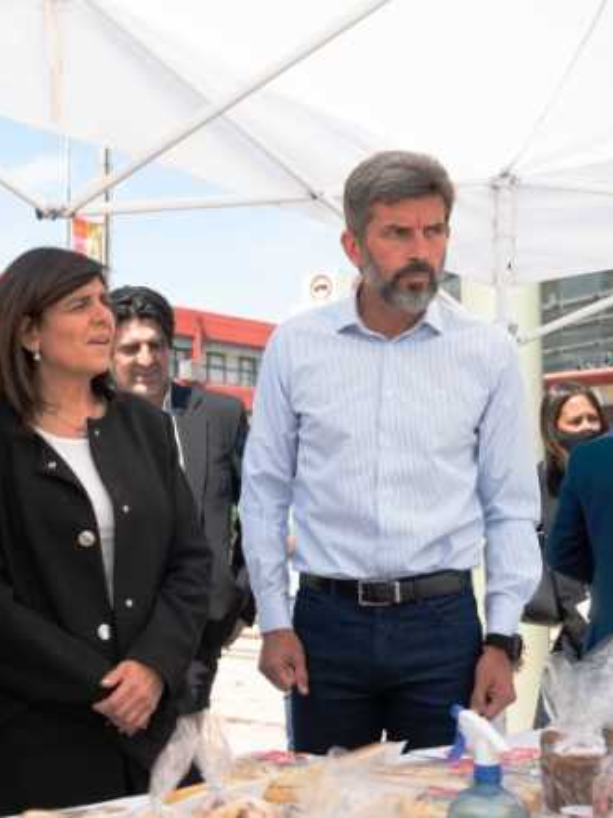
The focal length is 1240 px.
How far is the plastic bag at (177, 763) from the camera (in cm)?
197.8
